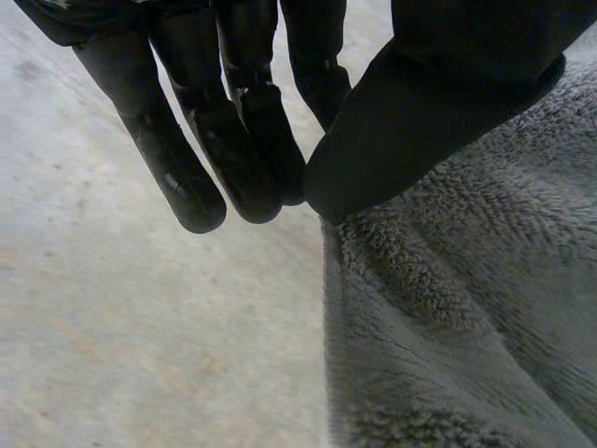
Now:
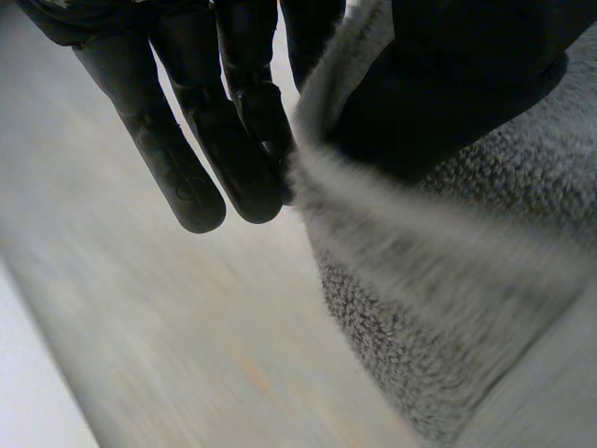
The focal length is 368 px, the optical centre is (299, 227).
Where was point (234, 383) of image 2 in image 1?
[104, 384]
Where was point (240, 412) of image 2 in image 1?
[110, 406]
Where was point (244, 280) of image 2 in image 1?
[108, 296]
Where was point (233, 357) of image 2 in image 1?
[102, 363]
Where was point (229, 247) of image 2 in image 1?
[92, 269]
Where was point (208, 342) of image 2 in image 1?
[77, 353]
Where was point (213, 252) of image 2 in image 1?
[76, 274]
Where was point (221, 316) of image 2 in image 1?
[88, 330]
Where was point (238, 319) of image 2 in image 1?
[104, 330]
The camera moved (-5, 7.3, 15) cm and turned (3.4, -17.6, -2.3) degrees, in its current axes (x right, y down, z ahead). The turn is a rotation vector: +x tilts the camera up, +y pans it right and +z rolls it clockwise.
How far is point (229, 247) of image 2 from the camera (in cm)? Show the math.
In image 1: (92, 269)
Lens distortion: small
With the camera's turn undone = (92, 269) rotated by (-3.4, 17.6, 2.3) degrees = (220, 280)
Shift in y = 280 - 247 = 33 px
Pixels from centre = 280 - 227 = 53 px
Depth = (focal length * move down - pixels from centre * move ahead) / shift = (368 * 7.3 - 53 * 15) / 33 = (2686.4 - 795) / 33 = 1891.4 / 33 = 57.3 cm
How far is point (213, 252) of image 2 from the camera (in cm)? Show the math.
In image 1: (76, 274)
Lens distortion: small
With the camera's turn undone = (76, 274) rotated by (-3.4, 17.6, 2.3) degrees = (207, 284)
Shift in y = 284 - 252 = 32 px
Pixels from centre = 284 - 227 = 57 px
Depth = (focal length * move down - pixels from centre * move ahead) / shift = (368 * 7.3 - 57 * 15) / 32 = (2686.4 - 855) / 32 = 1831.4 / 32 = 57.2 cm
